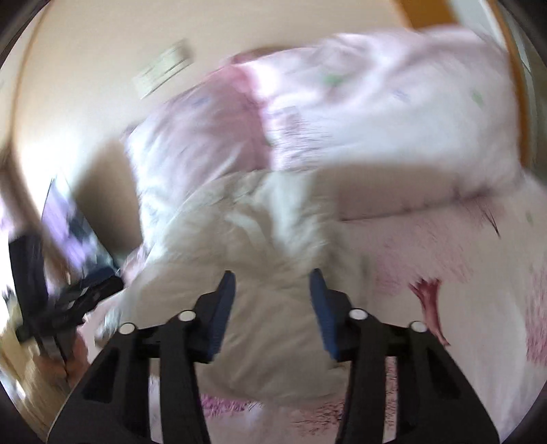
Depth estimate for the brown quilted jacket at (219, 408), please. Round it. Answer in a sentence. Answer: This image doesn't seem to have a brown quilted jacket in it.
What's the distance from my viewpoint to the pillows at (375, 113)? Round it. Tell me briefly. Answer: Looks like 0.26 metres.
